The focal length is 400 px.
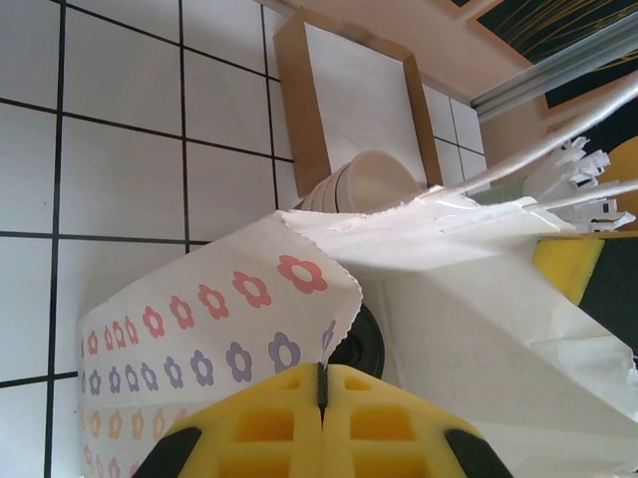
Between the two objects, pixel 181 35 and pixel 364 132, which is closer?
pixel 181 35

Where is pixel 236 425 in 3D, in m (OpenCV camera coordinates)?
(-0.014, 0.032, 0.067)

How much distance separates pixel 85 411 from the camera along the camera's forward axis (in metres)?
0.265

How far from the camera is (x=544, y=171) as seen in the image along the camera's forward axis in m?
0.421

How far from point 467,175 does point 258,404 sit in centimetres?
70.4

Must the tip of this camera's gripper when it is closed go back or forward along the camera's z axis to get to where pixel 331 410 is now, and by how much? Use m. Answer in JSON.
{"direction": "back", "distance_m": 0.024}

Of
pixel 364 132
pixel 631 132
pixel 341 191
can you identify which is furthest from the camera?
pixel 631 132

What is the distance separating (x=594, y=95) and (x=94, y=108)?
2.535 ft

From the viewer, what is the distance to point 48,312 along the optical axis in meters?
0.276

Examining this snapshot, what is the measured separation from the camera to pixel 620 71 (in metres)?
0.654

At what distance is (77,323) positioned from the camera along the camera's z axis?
0.933 feet

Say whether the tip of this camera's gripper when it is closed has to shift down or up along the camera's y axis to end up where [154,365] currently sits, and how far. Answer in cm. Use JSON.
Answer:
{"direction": "down", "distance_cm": 2.5}

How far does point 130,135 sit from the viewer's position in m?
0.339

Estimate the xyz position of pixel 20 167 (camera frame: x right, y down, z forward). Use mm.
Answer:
(-216, -53, 284)

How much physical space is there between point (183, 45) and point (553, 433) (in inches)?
17.27

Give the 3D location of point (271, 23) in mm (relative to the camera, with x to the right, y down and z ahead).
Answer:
(-55, -264, 474)

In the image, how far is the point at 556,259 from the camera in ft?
0.673

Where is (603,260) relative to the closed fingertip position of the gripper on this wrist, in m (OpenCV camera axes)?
(0.136, -0.025, 0.094)

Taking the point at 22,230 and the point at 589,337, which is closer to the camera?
the point at 589,337

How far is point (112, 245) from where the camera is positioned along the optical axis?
0.312 metres

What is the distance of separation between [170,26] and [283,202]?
207 millimetres

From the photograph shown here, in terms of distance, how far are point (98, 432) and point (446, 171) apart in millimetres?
592

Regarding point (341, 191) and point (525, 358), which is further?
point (341, 191)

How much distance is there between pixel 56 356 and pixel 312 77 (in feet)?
1.122

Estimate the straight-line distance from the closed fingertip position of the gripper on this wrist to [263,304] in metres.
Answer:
0.043

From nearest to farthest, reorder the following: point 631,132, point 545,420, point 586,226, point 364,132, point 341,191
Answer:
point 545,420
point 341,191
point 586,226
point 364,132
point 631,132

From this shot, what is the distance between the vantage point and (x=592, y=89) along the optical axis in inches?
26.92
